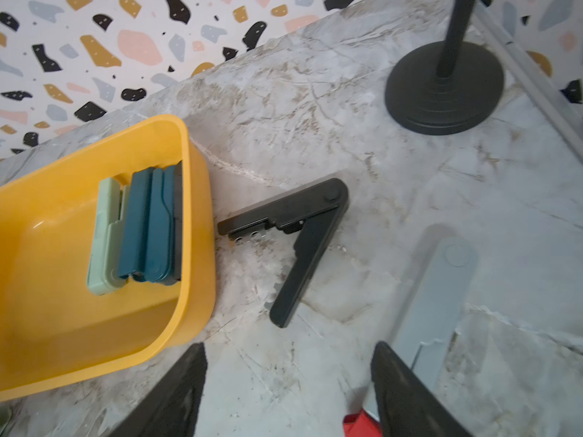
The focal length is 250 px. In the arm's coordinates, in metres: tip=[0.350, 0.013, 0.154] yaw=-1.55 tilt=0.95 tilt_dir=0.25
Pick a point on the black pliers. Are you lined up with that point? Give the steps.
Black pliers: pixel (304, 236)
Going straight down, the gripper lands at: (337, 350)
Gap right in the picture: about -0.021 m
Gap up in the picture: about 0.091 m
Picture right, in the arm's axes = (cos(yaw), sin(yaw)) = (cos(-1.55), sin(-1.55)) = (0.021, -1.000)
Picture up, in the arm's axes = (-sin(yaw), cos(yaw)) = (1.000, 0.021)
Move = gap right * picture right + gap up * picture up = -0.021 * (0.021, -1.000) + 0.091 * (1.000, 0.021) = (0.091, 0.023) m
Goal = tip + move = (0.350, 0.013) + (0.091, 0.023) = (0.441, 0.036) m
Distance to move = sqrt(0.091^2 + 0.023^2) = 0.094 m
Lined up (within 0.02 m)? 0.094 >= 0.02, so no
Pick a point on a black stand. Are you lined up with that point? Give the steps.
Black stand: pixel (444, 86)
Going straight down, the gripper lands at: (337, 350)
Gap right in the picture: about 0.132 m
Gap up in the picture: about 0.231 m
Picture right, in the arm's axes = (cos(yaw), sin(yaw)) = (cos(-1.55), sin(-1.55)) = (0.021, -1.000)
Picture up, in the arm's axes = (-sin(yaw), cos(yaw)) = (1.000, 0.021)
Move = gap right * picture right + gap up * picture up = 0.132 * (0.021, -1.000) + 0.231 * (1.000, 0.021) = (0.234, -0.127) m
Goal = tip + move = (0.350, 0.013) + (0.234, -0.127) = (0.584, -0.114) m
Distance to move = sqrt(0.234^2 + (-0.127)^2) = 0.266 m
Lined up (within 0.02 m)? 0.266 >= 0.02, so no
